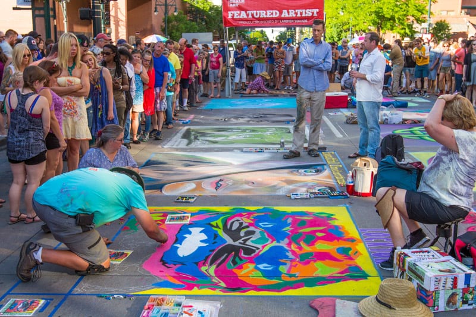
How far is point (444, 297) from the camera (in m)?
3.648
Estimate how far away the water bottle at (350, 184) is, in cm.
647.3
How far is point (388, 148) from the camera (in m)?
4.773
